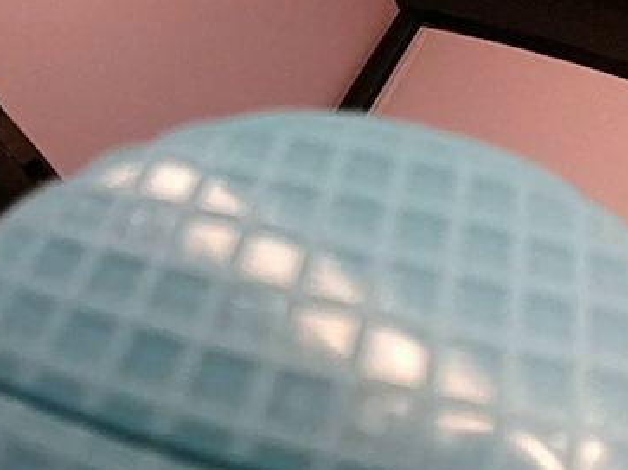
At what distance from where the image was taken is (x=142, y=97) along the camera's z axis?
563 millimetres

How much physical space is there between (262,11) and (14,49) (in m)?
0.307

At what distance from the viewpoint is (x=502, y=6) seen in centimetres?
251.0

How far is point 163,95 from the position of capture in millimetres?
582

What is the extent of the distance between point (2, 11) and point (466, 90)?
0.569 metres

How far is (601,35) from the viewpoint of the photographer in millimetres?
2254

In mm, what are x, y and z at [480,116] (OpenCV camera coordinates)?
(213, -152, 732)

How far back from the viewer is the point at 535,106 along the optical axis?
27.93 inches

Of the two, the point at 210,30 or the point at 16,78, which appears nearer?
the point at 16,78

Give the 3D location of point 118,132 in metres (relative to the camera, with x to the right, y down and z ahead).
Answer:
(-0.192, -0.102, 0.556)

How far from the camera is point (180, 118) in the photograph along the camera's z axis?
24.23 inches

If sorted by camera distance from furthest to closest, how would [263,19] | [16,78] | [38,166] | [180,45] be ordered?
1. [263,19]
2. [180,45]
3. [16,78]
4. [38,166]

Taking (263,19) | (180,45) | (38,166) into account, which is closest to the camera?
(38,166)

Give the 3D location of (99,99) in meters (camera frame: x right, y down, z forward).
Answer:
(-0.200, -0.127, 0.520)

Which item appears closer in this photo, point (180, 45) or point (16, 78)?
point (16, 78)

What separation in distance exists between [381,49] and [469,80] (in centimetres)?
14.6

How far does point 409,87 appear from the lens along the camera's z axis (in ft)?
2.586

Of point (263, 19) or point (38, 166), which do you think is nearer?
point (38, 166)

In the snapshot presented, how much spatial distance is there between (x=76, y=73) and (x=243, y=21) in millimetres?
216

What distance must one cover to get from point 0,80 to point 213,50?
9.76 inches

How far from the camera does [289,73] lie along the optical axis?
73.0 centimetres

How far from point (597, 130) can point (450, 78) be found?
0.693 feet

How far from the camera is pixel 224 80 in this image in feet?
2.119
